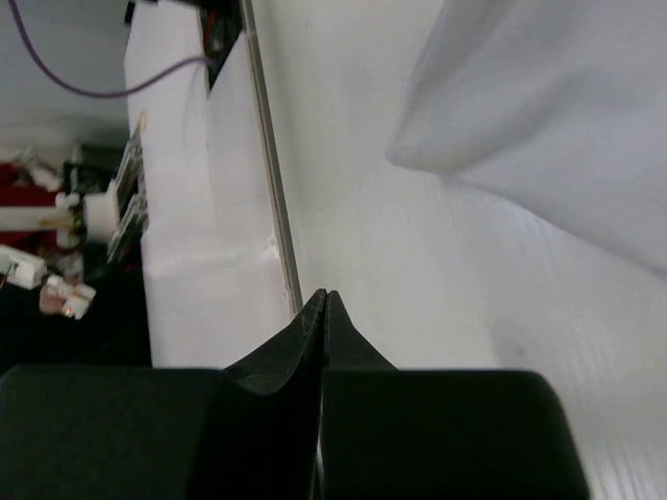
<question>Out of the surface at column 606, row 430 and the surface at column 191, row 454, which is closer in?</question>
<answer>surface at column 191, row 454</answer>
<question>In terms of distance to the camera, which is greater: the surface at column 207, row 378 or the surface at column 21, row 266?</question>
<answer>surface at column 21, row 266</answer>
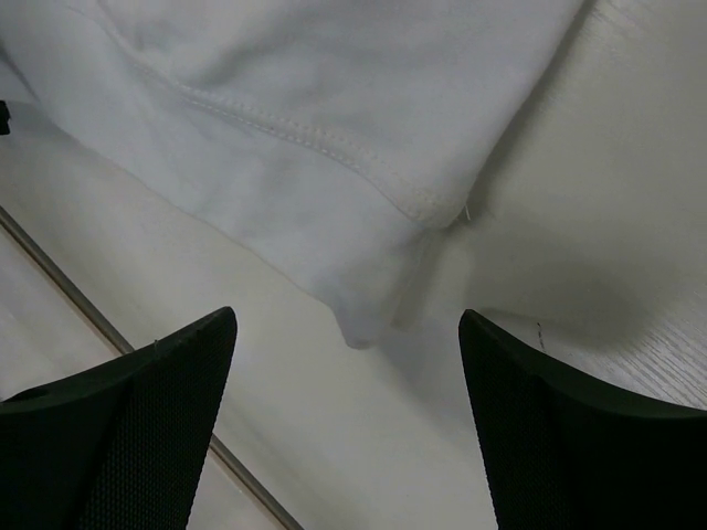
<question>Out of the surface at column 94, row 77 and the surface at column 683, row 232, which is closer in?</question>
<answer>surface at column 683, row 232</answer>
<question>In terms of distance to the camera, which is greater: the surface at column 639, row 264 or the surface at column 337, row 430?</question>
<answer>surface at column 337, row 430</answer>
